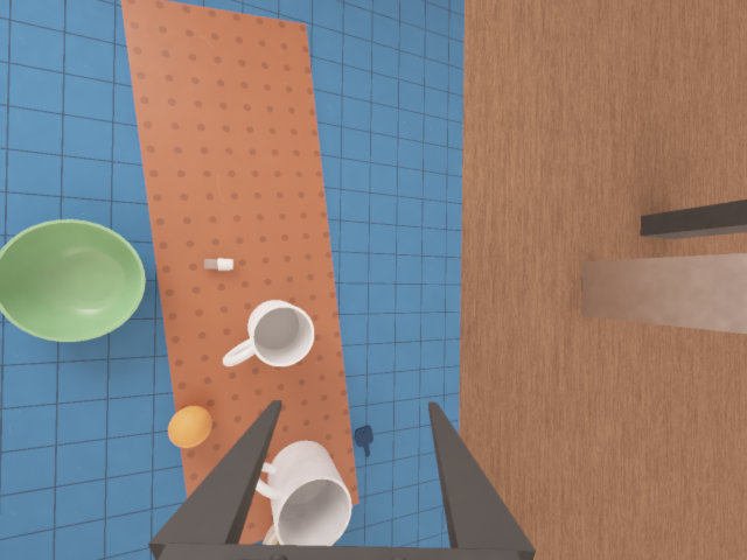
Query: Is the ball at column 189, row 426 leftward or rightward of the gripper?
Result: left
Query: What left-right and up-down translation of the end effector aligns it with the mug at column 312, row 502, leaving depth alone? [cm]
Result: 7.8 cm left, then 34.9 cm down
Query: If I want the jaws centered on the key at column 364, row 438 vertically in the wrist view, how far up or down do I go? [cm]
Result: 30.2 cm down
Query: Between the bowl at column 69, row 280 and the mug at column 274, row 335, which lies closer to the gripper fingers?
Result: the mug
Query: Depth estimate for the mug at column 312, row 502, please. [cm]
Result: 46.8 cm
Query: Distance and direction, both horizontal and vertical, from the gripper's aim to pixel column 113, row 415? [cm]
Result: 29.5 cm left, then 18.4 cm down
